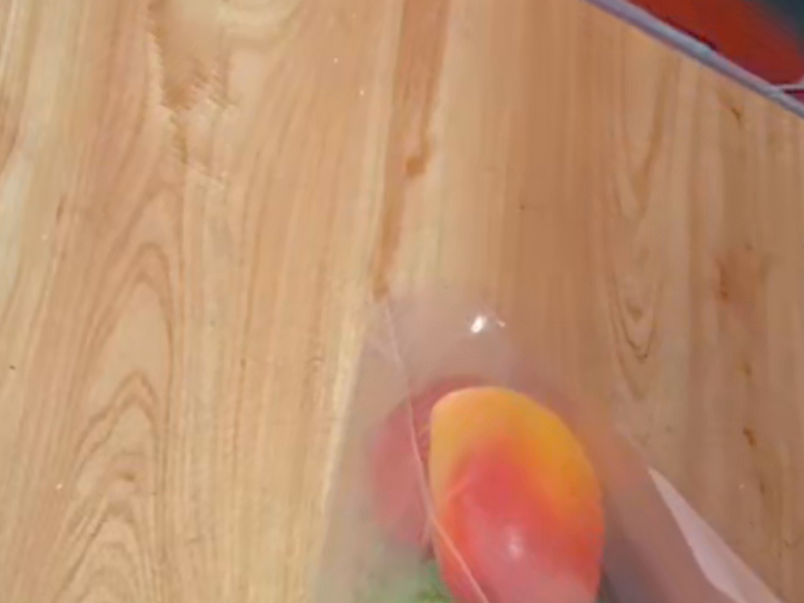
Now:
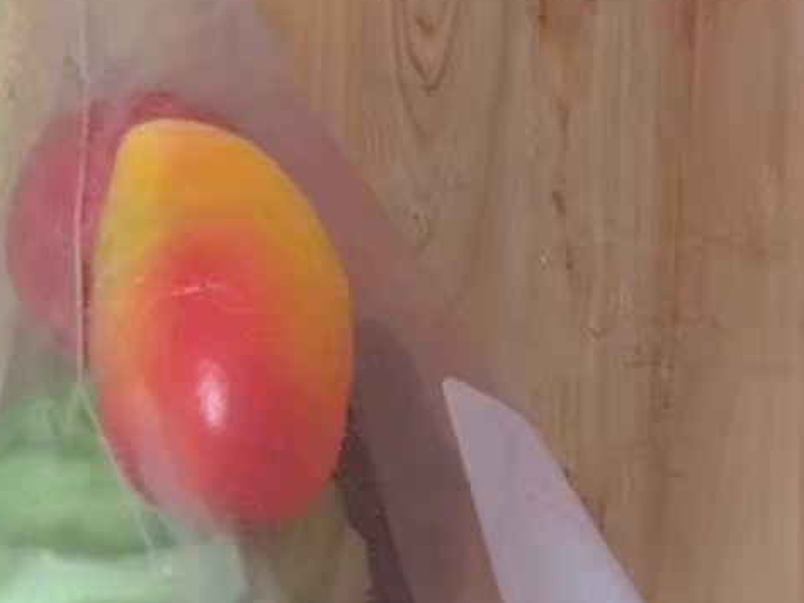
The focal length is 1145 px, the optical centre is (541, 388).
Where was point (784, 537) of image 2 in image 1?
out of view
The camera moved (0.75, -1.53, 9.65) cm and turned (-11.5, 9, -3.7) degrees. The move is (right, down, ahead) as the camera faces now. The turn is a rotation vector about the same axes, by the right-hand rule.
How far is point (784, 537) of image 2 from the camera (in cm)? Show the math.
Same point in image 1: out of view, so can't triangulate
Estimated depth ≈ 51.4 cm
